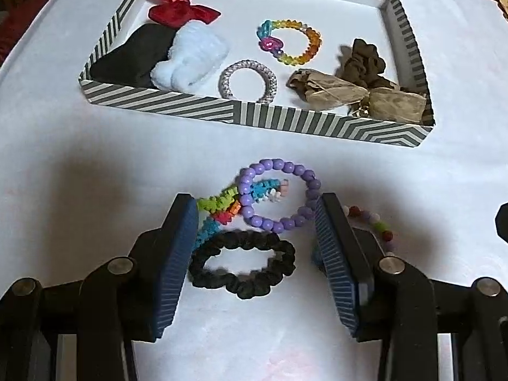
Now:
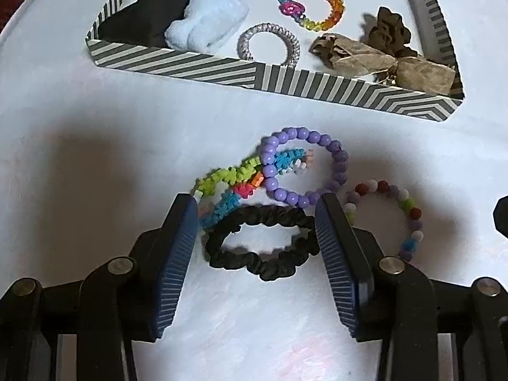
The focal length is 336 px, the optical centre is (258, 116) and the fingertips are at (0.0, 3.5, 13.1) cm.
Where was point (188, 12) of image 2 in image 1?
[171, 54]
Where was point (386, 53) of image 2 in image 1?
[359, 85]
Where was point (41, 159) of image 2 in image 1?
[42, 188]
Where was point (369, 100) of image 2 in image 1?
[341, 131]
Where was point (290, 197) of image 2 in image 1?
[265, 223]
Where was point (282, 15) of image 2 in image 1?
[262, 51]
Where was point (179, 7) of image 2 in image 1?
[163, 48]
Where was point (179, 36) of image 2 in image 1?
[163, 77]
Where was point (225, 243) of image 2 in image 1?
[207, 265]
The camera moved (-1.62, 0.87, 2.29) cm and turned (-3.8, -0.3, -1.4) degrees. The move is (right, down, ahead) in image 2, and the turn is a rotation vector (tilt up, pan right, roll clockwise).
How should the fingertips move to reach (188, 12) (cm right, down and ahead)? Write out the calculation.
Match in image 1: (171, 54)
Lens distortion: too large to triangulate
Depth ≈ 26.4 cm
Right of the camera ≈ -5.8 cm
Down from the camera ≈ -8.5 cm
From the fingertips = (right, down, depth) − fingertips = (-5.8, -8.5, 26.4) − (0.0, 3.5, 13.1) = (-5.8, -12.0, 13.3) cm
Would closing now pinch that exact spot? no
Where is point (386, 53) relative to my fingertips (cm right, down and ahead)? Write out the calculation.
Match in image 1: (359, 85)
Lens distortion: too large to triangulate
Depth ≈ 28.9 cm
Right of the camera ≈ 11.7 cm
Down from the camera ≈ -5.8 cm
From the fingertips = (right, down, depth) − fingertips = (11.7, -5.8, 28.9) − (0.0, 3.5, 13.1) = (11.7, -9.3, 15.8) cm
Would closing now pinch that exact spot? no
